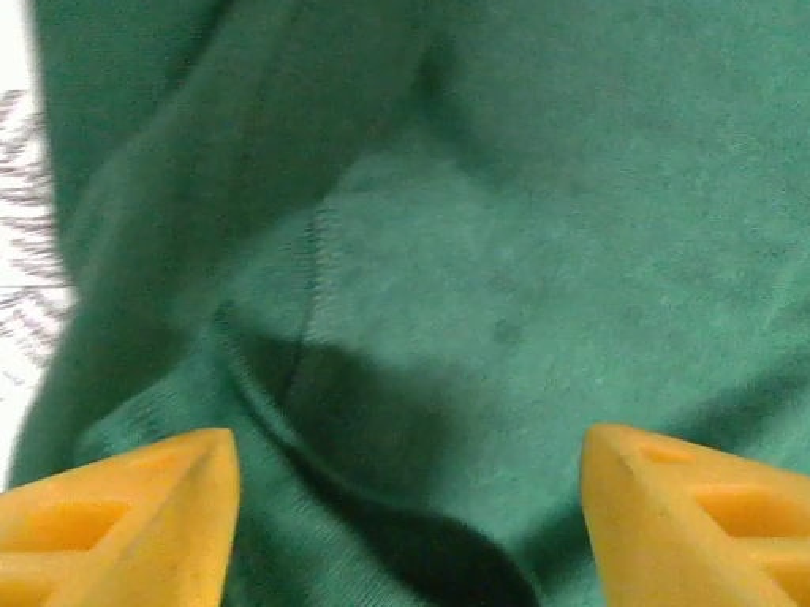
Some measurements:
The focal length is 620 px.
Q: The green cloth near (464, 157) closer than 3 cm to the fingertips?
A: Nope.
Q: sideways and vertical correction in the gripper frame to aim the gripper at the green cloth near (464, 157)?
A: Right by 1.3 cm; up by 2.6 cm.
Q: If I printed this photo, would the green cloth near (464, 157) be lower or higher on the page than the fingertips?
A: Higher.
